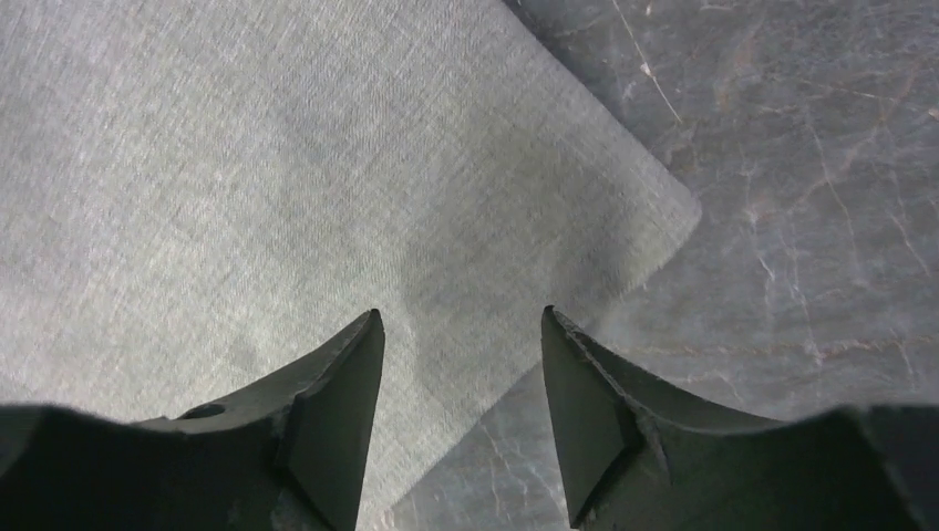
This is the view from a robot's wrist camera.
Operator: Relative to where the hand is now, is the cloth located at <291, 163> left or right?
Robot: left
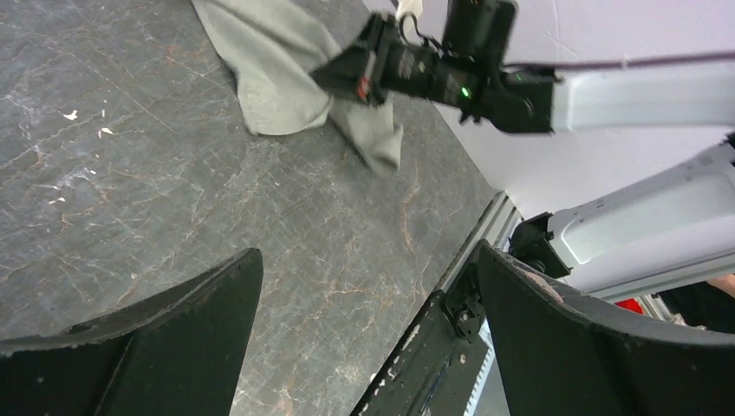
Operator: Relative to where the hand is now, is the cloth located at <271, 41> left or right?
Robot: left
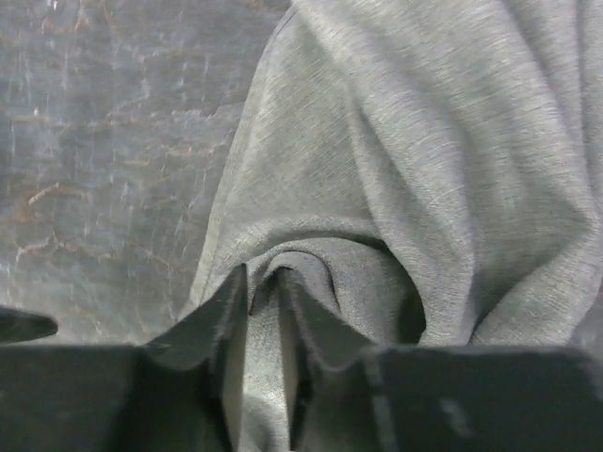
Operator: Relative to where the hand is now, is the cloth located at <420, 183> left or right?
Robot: right
